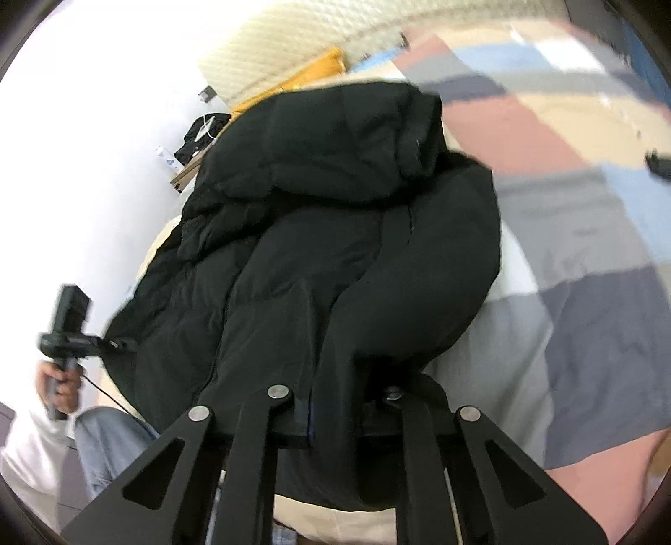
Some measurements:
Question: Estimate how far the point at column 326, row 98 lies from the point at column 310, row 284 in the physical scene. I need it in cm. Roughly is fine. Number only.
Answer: 21

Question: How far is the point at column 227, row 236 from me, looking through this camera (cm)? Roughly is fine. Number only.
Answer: 34

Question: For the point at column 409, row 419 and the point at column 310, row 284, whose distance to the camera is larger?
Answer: point at column 310, row 284

